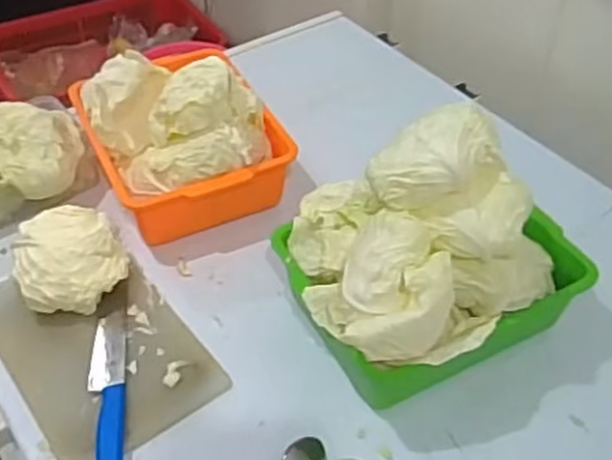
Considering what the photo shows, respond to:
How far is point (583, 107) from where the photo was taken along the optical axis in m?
1.221

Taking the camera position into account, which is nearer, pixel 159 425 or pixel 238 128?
pixel 159 425

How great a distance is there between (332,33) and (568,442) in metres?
0.873

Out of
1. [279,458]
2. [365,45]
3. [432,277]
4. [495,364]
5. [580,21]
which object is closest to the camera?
[432,277]

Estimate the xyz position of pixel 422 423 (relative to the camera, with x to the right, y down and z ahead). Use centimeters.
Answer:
(12.6, 20.9, 81.0)

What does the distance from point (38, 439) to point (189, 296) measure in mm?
237

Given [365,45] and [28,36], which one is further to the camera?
[28,36]

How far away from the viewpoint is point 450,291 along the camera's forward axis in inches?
27.96

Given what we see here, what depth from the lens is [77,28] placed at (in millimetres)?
2281

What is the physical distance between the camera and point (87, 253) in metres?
0.862

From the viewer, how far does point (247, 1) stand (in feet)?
6.458

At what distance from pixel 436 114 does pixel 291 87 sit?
615 millimetres

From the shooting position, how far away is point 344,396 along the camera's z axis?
32.23 inches

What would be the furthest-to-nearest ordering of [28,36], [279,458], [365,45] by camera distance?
[28,36]
[365,45]
[279,458]

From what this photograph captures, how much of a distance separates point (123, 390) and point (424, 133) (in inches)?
16.32

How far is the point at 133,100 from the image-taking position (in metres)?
1.022

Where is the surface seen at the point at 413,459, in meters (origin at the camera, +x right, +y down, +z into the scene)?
(0.109, 0.233, 0.763)

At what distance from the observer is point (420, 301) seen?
698mm

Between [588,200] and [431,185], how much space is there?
44.8 cm

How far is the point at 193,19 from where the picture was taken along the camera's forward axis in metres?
2.393

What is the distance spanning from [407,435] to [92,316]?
39.1 centimetres

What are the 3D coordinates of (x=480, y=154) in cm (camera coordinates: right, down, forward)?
(16.7, -7.3, 71.7)

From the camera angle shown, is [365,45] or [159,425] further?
[365,45]
